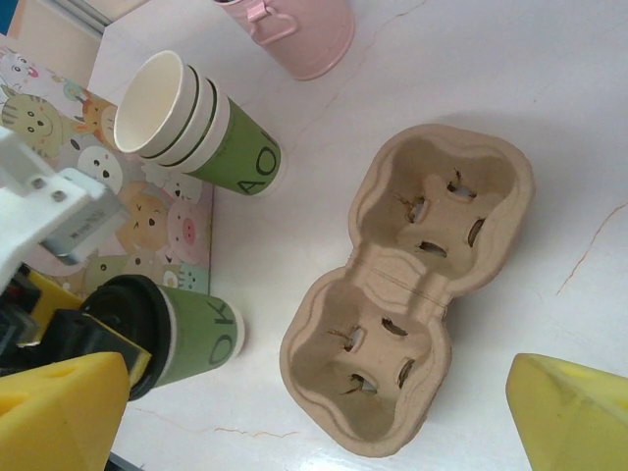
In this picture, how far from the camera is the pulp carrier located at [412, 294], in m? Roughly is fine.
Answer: 0.24m
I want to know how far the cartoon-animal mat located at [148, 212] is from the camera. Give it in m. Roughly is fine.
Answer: 0.35m
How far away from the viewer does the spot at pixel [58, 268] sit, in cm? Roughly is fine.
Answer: 28cm
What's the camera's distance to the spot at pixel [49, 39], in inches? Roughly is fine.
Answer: 30in
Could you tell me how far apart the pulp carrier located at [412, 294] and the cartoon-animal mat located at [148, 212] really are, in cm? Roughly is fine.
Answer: 25cm
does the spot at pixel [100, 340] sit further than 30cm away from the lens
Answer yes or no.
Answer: no
